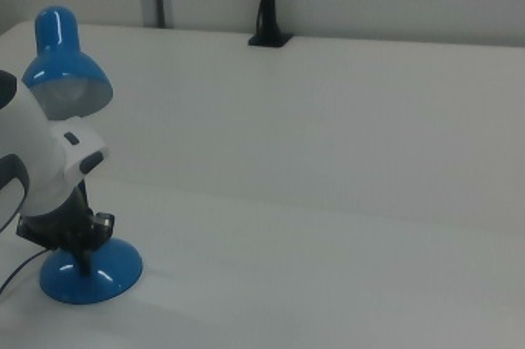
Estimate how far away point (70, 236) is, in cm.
112.5
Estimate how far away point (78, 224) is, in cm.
111.2
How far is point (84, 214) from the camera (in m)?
1.101
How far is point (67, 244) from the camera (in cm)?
116.3
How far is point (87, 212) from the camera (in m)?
1.115
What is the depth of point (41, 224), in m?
1.069
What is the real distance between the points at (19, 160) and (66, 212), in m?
0.135
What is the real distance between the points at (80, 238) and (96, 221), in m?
0.045
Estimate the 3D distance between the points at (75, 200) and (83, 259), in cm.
14.2
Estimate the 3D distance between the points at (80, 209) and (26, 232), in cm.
9.9
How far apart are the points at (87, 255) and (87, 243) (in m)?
0.033
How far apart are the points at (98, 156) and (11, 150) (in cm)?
13.8
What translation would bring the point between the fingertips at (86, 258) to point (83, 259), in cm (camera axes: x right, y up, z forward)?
-0.3, -0.1, -2.1
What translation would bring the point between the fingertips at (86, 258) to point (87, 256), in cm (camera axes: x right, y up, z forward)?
0.3, 0.3, -2.1
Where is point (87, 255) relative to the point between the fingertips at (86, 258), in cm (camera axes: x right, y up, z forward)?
0.3, 0.5, -2.5
